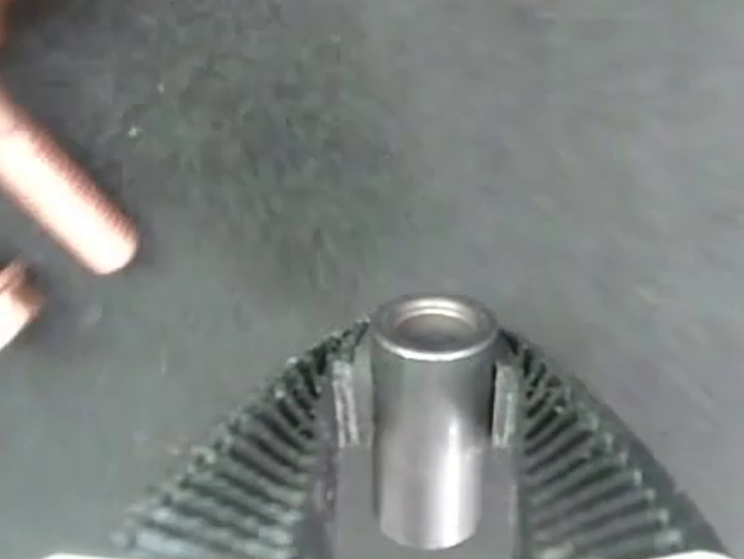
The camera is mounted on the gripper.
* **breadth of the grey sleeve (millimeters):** 18
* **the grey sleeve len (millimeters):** 42
